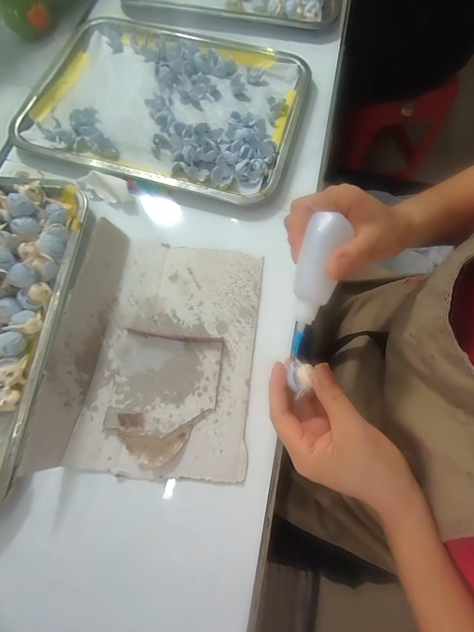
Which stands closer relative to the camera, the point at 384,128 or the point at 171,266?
the point at 171,266

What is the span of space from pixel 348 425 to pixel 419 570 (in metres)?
0.111

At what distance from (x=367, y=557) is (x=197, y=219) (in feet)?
1.415

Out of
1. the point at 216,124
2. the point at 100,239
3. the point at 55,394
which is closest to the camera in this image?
the point at 55,394

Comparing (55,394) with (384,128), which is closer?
(55,394)

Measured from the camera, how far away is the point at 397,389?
0.257 metres

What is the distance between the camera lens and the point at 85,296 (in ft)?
0.965

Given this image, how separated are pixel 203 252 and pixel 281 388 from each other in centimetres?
18.0

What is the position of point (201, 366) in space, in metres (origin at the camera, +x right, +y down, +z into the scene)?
(-0.034, 0.049, 0.304)

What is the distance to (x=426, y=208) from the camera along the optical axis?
11.45 inches

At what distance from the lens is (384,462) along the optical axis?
21.2cm

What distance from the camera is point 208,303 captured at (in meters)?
0.326

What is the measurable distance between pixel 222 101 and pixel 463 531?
0.509 m

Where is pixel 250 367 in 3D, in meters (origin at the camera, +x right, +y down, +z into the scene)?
(0.014, 0.051, 0.305)

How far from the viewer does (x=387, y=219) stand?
224 mm

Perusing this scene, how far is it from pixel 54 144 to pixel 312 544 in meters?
0.581

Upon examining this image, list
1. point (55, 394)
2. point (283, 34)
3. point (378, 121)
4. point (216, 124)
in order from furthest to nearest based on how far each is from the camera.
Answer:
1. point (378, 121)
2. point (283, 34)
3. point (216, 124)
4. point (55, 394)

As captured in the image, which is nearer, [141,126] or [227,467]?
[227,467]

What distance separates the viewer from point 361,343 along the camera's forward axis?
369 millimetres

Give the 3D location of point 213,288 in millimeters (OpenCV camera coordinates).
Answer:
(-25, -31, 330)

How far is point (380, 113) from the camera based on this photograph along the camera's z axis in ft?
2.932

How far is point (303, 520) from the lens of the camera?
36.8cm
